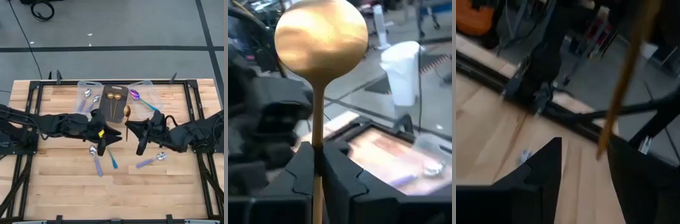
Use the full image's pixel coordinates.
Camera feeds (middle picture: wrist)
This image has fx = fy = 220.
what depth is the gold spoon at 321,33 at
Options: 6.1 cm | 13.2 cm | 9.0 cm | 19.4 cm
9.0 cm
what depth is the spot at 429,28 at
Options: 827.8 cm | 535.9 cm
535.9 cm
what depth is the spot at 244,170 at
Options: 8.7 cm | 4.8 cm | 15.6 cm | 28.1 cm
15.6 cm
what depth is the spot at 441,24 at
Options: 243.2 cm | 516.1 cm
516.1 cm
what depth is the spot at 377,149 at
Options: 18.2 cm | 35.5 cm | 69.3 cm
69.3 cm
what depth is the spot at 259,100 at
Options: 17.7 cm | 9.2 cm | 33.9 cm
17.7 cm
